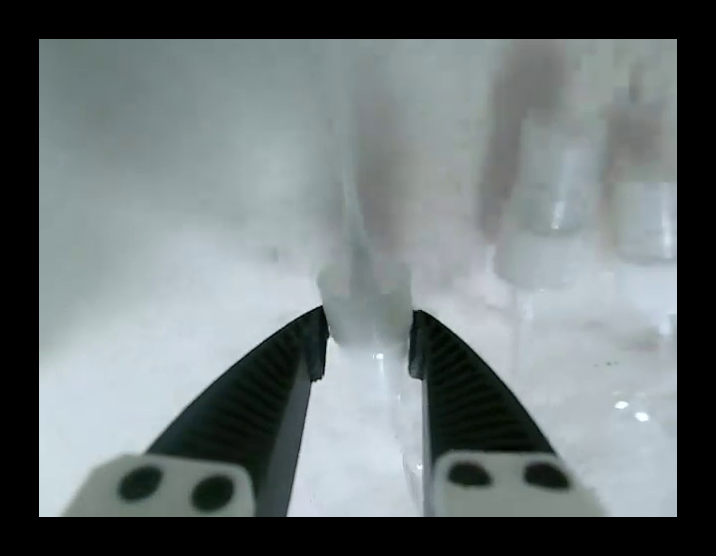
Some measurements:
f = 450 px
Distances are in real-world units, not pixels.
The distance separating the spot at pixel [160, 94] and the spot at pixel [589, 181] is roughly 121 mm.
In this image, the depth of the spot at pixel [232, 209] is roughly 132 mm.
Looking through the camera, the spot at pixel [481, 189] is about 136 mm away.
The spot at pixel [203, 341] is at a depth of 151 mm.
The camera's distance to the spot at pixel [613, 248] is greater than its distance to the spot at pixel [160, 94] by 37 mm.
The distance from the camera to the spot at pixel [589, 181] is 134 mm.
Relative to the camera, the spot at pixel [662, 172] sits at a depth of 136 mm.
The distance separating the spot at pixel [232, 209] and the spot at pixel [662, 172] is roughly 129 mm.
